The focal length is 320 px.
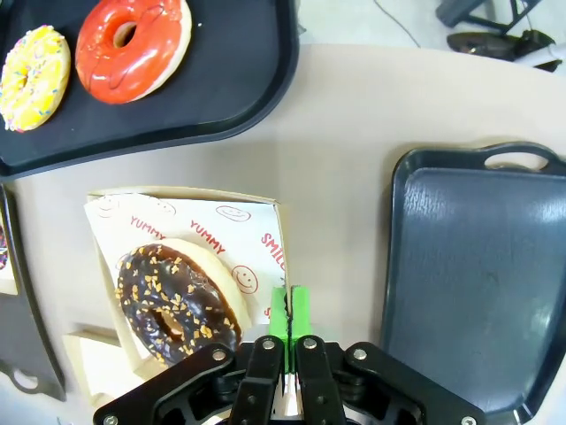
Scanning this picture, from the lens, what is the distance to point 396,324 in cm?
32.2

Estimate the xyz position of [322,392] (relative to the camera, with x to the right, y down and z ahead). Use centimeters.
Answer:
(1.0, 4.5, 7.6)

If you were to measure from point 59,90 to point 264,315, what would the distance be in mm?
342

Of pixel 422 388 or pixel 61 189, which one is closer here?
pixel 422 388

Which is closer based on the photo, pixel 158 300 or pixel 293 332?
pixel 293 332

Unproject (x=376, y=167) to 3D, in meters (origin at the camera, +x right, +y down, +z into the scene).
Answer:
(0.088, -0.050, 0.294)

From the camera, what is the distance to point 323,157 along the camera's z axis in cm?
29.7

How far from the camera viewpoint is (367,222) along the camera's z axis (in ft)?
1.005

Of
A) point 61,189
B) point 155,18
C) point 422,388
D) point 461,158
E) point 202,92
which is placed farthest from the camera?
point 61,189

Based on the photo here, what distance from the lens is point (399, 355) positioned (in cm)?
33.0

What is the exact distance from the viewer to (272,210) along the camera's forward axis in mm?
137

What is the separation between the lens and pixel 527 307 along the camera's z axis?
0.303 meters

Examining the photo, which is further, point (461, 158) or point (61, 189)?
point (61, 189)

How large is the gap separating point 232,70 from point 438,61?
0.670 ft

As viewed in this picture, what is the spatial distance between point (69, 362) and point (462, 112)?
642mm

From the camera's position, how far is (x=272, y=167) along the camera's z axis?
304 millimetres

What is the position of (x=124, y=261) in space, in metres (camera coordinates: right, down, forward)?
(-0.084, 0.022, 0.154)

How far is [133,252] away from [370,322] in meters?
0.265

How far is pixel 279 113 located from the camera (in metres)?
0.292

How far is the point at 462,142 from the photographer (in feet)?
0.913

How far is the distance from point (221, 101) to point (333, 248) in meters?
0.183

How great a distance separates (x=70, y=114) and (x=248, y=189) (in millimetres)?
244

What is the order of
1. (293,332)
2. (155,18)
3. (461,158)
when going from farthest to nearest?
(461,158) → (155,18) → (293,332)
